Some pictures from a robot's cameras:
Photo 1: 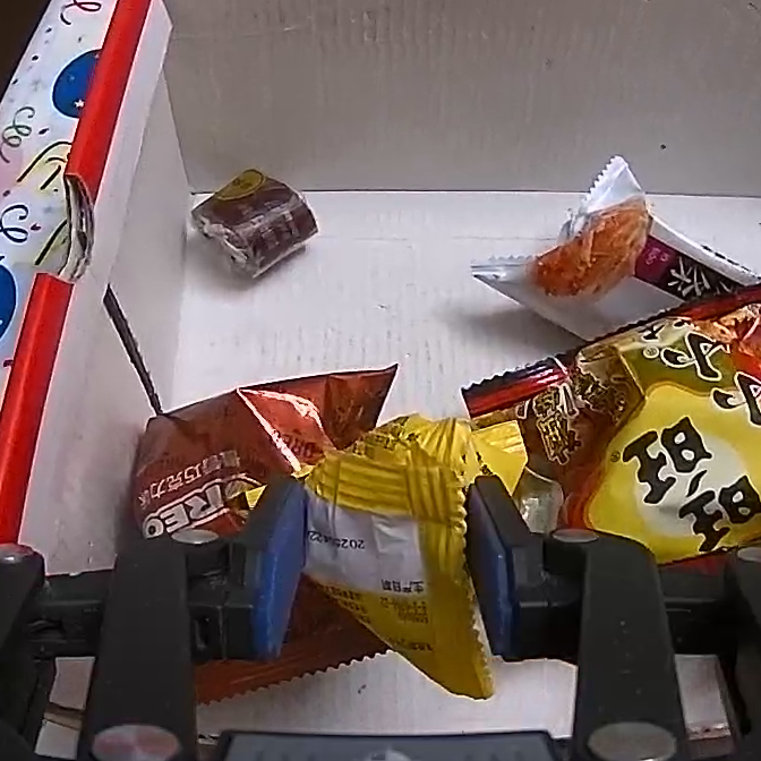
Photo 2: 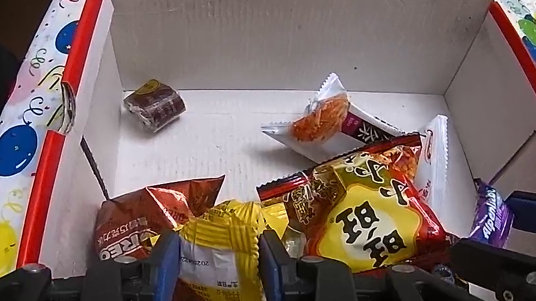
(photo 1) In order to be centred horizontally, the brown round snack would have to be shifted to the right.
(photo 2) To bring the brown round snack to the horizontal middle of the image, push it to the right.
